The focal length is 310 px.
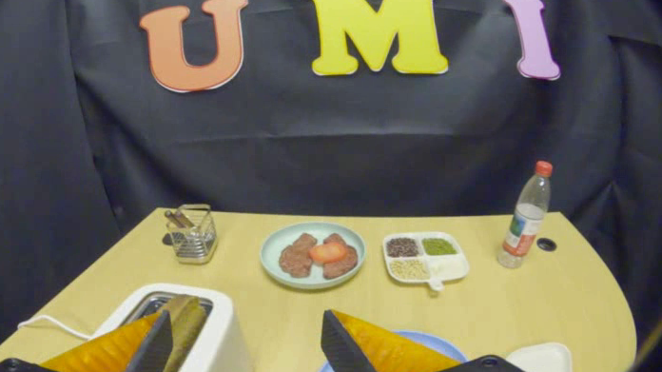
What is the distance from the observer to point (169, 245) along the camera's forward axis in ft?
2.022

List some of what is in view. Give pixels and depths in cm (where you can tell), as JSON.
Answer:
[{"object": "clear holder", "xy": [193, 234]}, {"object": "white cord", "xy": [53, 326]}, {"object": "white divided tray", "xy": [425, 258], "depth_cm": 56.1}, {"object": "small white dish", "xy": [542, 362]}, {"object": "plastic bottle", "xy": [526, 218]}, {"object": "wooden table", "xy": [494, 311], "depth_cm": 42.1}]

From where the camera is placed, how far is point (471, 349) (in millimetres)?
353

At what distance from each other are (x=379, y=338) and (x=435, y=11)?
845mm

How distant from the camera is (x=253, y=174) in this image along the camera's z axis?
0.842m

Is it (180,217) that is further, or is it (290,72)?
(290,72)

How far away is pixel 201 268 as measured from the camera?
54.7cm

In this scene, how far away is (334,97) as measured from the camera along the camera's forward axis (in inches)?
30.08

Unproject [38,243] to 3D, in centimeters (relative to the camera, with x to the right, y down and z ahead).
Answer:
(-81.3, 19.9, 55.7)

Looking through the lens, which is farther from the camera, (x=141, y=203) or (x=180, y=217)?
(x=141, y=203)

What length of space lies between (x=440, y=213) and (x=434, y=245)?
0.303 m

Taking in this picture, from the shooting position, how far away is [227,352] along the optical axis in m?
0.225

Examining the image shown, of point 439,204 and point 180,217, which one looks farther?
point 439,204

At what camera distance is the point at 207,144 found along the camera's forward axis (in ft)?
2.639

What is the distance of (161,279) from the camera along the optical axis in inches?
19.69

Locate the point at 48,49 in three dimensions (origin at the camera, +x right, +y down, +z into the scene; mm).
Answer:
(-782, -477, 510)

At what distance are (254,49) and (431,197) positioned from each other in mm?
670

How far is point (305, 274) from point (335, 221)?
22.4 cm
